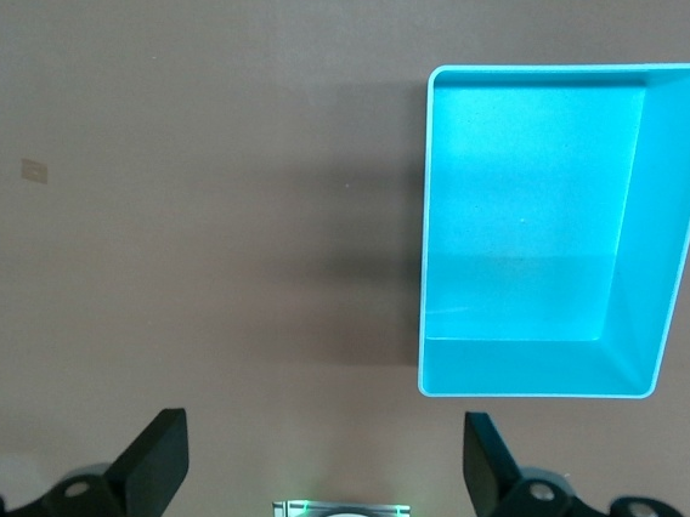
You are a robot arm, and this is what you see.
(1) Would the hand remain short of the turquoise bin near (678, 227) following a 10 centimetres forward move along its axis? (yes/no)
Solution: Yes.
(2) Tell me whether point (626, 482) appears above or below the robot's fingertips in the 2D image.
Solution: In the 2D image, point (626, 482) is below the robot's fingertips.
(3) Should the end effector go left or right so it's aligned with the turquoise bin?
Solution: From the hand's current position, the turquoise bin is to the right.
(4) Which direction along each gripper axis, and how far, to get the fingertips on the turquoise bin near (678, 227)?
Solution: The fingertips will meet the turquoise bin near (678, 227) after a gripper-frame move of 30.4 centimetres right, 5.2 centimetres up and 26.9 centimetres forward.
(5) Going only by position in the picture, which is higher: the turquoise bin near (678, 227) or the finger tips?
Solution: In the picture, the turquoise bin near (678, 227) appears higher than the finger tips.
